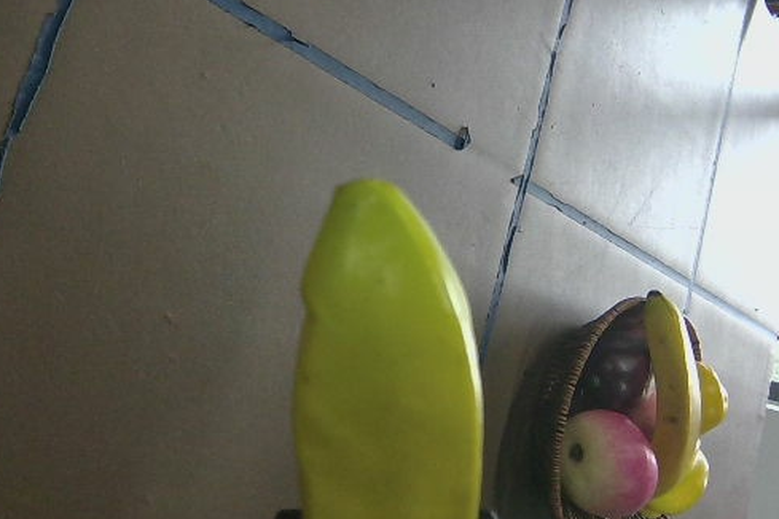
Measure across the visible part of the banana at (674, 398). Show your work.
Real size ≈ 14.7 cm
Edges: (668, 300), (680, 480)
Size in pixels = √((680 - 668)² + (480 - 300)²) = 180 px
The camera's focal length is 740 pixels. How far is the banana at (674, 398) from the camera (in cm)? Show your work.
Depth = focal length · real size / size in pixels = 740 · 14.7 / 180 = 60.4 cm
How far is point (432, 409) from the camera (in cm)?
13.1
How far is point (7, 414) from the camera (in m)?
0.32
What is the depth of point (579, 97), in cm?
65.3
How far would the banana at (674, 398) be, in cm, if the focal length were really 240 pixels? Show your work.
Depth = focal length · real size / size in pixels = 240 · 14.7 / 180 = 19.6 cm
